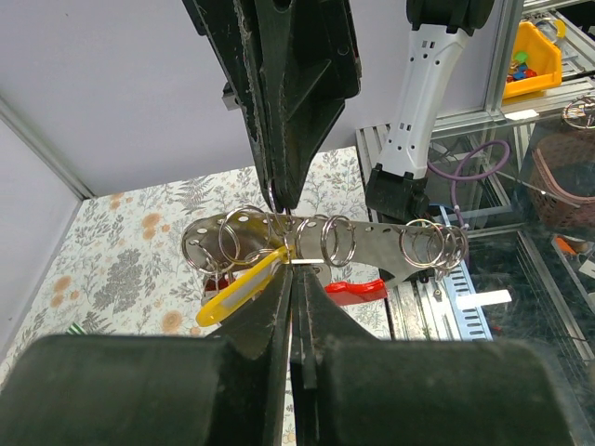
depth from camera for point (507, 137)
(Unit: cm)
Estimated at 73.4cm.
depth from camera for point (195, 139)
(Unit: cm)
Estimated at 85.9cm.
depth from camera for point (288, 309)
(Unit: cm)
Estimated at 9.7cm.
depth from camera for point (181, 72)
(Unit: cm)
Estimated at 73.4cm.
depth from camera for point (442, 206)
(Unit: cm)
Estimated at 65.5cm.
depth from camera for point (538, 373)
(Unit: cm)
Estimated at 3.2cm.
